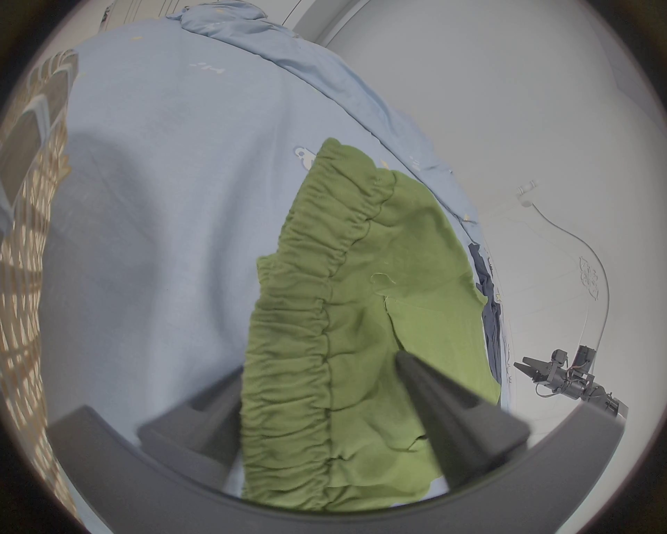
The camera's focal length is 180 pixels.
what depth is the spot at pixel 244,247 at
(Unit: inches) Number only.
3.7
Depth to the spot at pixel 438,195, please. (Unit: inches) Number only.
19.1
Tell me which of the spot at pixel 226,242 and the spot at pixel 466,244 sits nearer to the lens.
spot at pixel 226,242
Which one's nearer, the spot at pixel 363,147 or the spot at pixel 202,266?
spot at pixel 202,266
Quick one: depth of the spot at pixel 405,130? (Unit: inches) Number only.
15.4
